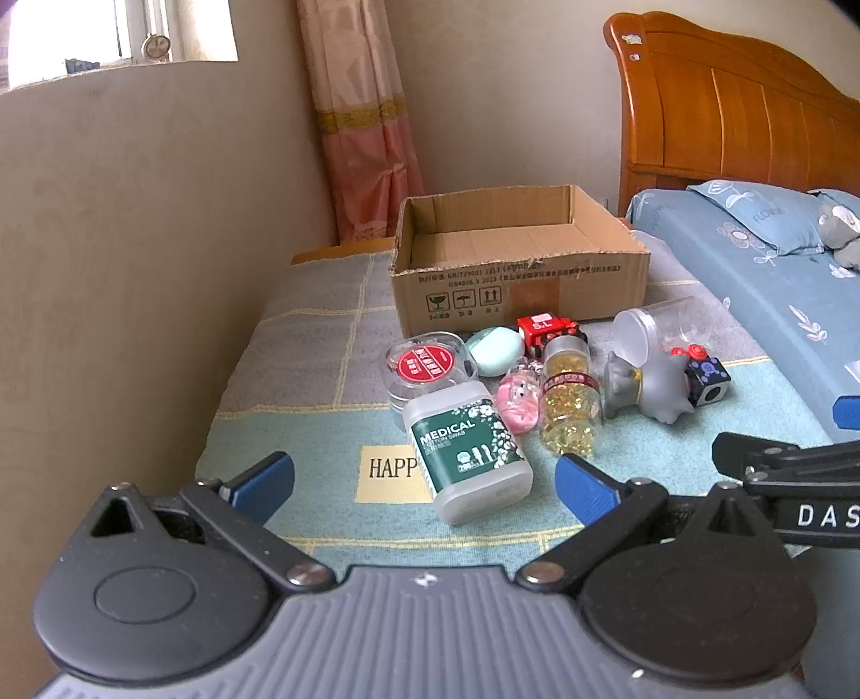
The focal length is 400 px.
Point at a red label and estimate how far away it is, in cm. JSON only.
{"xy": [428, 362], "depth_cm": 31.3}
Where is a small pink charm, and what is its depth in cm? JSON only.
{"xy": [517, 397], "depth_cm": 29.5}
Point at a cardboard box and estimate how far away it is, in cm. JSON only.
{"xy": [589, 272], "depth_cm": 34.8}
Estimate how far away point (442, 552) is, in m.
0.231
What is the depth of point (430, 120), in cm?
112.7
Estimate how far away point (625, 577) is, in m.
0.054
